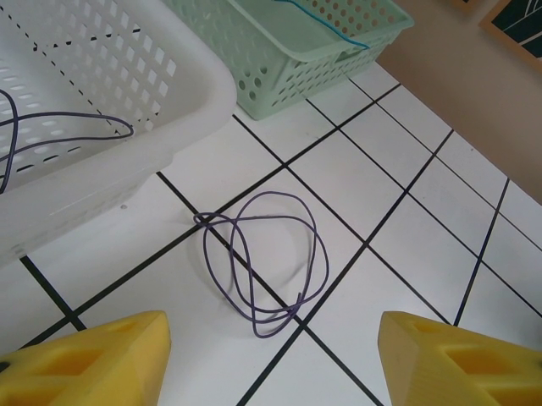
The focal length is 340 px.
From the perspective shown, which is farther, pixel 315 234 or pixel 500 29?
pixel 500 29

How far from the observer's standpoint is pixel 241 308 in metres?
0.219

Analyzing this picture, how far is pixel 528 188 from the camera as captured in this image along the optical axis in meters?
0.499

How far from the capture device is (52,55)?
0.253 metres

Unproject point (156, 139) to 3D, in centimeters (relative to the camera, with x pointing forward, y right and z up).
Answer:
(13.4, -4.5, 2.6)

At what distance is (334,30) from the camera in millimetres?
456

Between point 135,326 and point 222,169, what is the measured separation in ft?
0.668

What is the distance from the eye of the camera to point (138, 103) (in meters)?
0.211

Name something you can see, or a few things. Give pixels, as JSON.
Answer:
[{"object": "greyish-purple cable", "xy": [267, 263]}, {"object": "blue cable", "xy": [326, 24]}]

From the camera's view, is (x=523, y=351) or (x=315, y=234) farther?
(x=315, y=234)

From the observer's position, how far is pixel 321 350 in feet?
0.737

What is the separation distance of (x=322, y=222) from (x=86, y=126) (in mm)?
197

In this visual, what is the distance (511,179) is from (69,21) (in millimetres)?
536

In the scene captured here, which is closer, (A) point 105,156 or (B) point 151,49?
(A) point 105,156

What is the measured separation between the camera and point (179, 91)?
181 millimetres

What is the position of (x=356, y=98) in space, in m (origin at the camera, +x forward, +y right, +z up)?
(0.417, 0.109, 0.133)

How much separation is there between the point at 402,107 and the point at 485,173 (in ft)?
0.461

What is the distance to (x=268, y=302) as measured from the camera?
0.229 m
